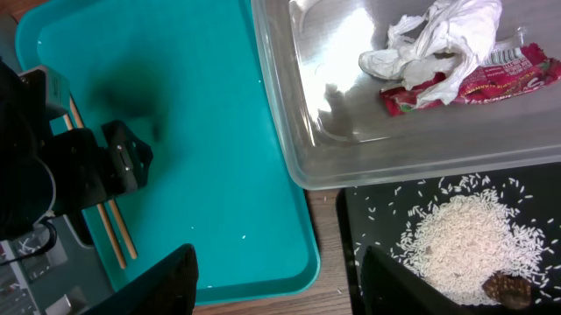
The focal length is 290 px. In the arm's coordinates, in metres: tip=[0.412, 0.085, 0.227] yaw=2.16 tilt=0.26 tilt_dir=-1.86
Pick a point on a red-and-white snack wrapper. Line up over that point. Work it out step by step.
Red-and-white snack wrapper: pixel (521, 71)
Going straight down, the gripper lands at: (314, 143)
Offset right in the image ≈ 0.172 m
Offset up in the image ≈ 0.072 m
Image right, in the arm's axes = (cos(yaw), sin(yaw)) = (cos(2.16), sin(2.16)) = (-0.556, 0.831)
Image up, in the arm's axes = (-sin(yaw), cos(yaw)) = (-0.831, -0.556)
Move = offset right * image right + offset up * image up = 0.172 * (-0.556, 0.831) + 0.072 * (-0.831, -0.556) = (-0.155, 0.103) m
Goal = tip + move = (0.412, 0.085) + (-0.155, 0.103) = (0.257, 0.188) m
Distance to move = sqrt((-0.155)^2 + 0.103^2) = 0.186 m
Lined up before moving (within 0.02 m)? 0.186 >= 0.02, so no
